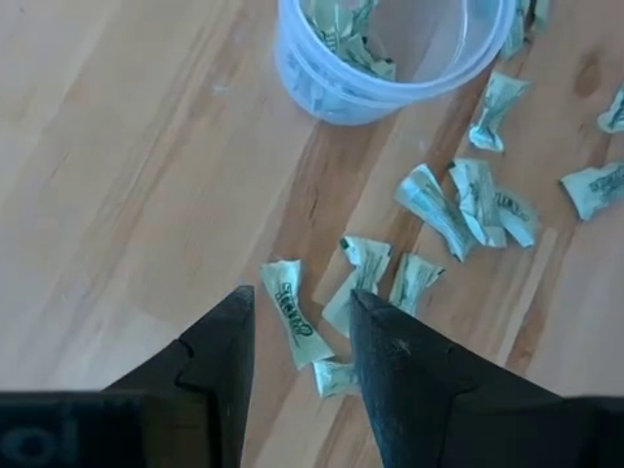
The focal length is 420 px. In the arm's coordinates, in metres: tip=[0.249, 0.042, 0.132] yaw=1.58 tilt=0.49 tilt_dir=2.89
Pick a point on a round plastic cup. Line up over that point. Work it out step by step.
Round plastic cup: pixel (441, 37)
Spot straight below the gripper: (255, 301)
Gap right in the picture ≈ 0.121 m
Gap up in the picture ≈ 0.169 m
Picture right, in the arm's axes = (cos(yaw), sin(yaw)) = (cos(1.58), sin(1.58)) = (-0.009, 1.000)
Picture up, in the arm's axes = (-sin(yaw), cos(yaw)) = (-1.000, -0.009)
Move = gap right * picture right + gap up * picture up = 0.121 * (-0.009, 1.000) + 0.169 * (-1.000, -0.009) = (-0.170, 0.119) m
Target = tip + move = (0.249, 0.042) + (-0.170, 0.119) = (0.079, 0.161) m
Distance to move = sqrt((-0.170)^2 + 0.119^2) = 0.208 m
Lined up to begin with (within 0.02 m)? 0.208 >= 0.02, so no
